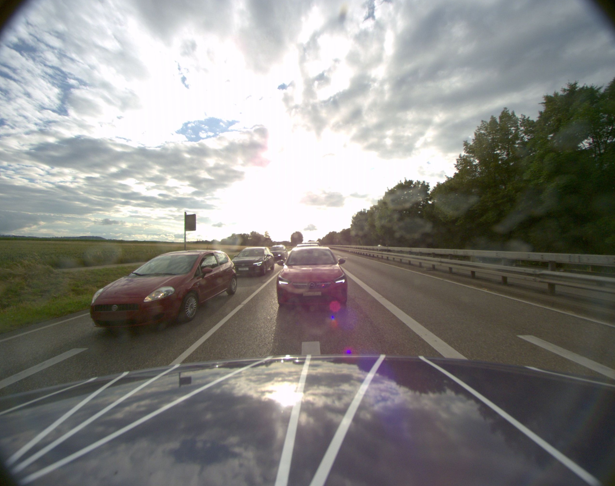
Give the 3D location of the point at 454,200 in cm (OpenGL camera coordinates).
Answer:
(1432, 414, -2124)

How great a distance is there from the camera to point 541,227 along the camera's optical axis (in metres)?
16.5

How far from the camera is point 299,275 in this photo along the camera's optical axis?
17.3 ft

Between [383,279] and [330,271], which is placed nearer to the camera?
[330,271]

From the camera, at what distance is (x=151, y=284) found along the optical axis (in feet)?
14.3

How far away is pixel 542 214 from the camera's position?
52.5ft

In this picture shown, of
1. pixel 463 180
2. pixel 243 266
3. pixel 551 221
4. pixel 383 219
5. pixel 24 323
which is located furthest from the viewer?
pixel 383 219

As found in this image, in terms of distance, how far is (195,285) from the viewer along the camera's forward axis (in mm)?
4921

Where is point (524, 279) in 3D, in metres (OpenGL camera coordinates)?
(5.81, -0.97, -5.80)

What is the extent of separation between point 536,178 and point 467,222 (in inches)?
356

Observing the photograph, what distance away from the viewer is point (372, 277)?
10226 millimetres

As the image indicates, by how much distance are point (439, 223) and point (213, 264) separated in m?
30.5

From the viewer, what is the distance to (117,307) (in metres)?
3.73

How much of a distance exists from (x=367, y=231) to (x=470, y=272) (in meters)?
60.8

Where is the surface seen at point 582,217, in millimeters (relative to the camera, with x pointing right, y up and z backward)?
(19028, 1728, -15009)

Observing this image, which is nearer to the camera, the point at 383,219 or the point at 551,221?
the point at 551,221

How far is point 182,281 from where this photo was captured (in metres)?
4.59

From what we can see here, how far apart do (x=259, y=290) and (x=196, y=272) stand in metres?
2.87

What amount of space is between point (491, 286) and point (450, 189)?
17851mm

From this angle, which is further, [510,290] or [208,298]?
[510,290]

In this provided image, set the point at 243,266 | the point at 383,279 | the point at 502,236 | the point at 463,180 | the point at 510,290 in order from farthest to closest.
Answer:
the point at 502,236
the point at 463,180
the point at 243,266
the point at 383,279
the point at 510,290

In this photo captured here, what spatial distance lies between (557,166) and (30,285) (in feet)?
86.5

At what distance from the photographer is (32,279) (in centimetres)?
853
